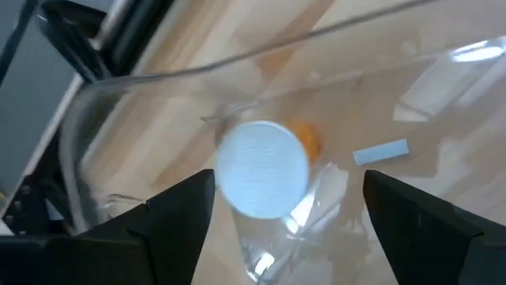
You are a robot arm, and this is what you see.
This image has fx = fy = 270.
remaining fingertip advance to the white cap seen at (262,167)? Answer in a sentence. The axial distance from the jaws to the white cap seen at (262,167) is 12mm.
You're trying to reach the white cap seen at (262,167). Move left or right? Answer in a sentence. The white cap seen at (262,167) is positioned to the gripper's left.
